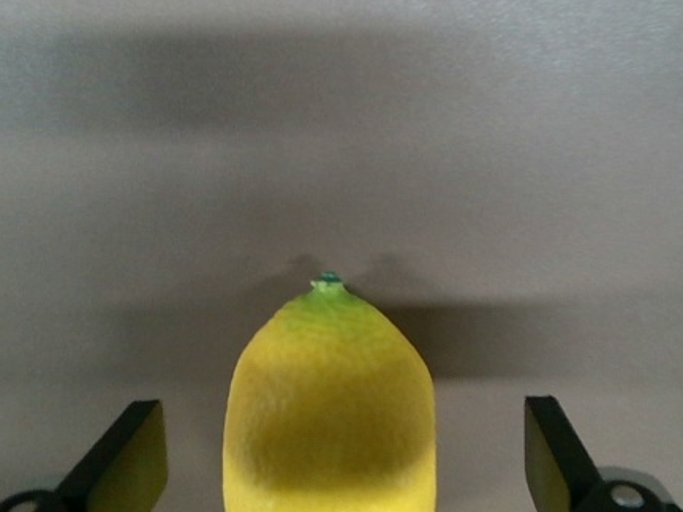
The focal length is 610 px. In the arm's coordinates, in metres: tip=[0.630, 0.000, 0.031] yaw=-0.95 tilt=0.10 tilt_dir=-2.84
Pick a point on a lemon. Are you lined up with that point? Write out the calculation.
Lemon: pixel (331, 427)
Spot straight below the gripper: (346, 406)
Offset right in the image ≈ -0.002 m
Offset up in the image ≈ 0.005 m, after correcting for the viewing angle (in raw pixels, the point is below the landing spot)
Image right, in the arm's axes = (cos(yaw), sin(yaw)) = (cos(-0.95), sin(-0.95)) = (0.582, -0.813)
Image up, in the arm's axes = (-sin(yaw), cos(yaw)) = (0.813, 0.582)
Move = offset right · image right + offset up · image up = -0.002 · (0.582, -0.813) + 0.005 · (0.813, 0.582) = (0.003, 0.005) m
Target = tip + move = (0.630, 0.000) + (0.003, 0.005) = (0.633, 0.005) m
Length of the move = √(0.003² + 0.005²) = 0.006 m
Lined up (within 0.02 m)? 0.006 < 0.02, so yes
